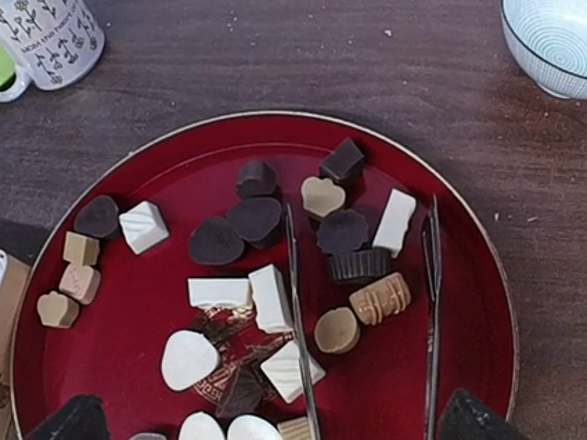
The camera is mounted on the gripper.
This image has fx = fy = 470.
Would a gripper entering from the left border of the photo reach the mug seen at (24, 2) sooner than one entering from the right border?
yes
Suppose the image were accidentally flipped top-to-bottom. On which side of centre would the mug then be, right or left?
left
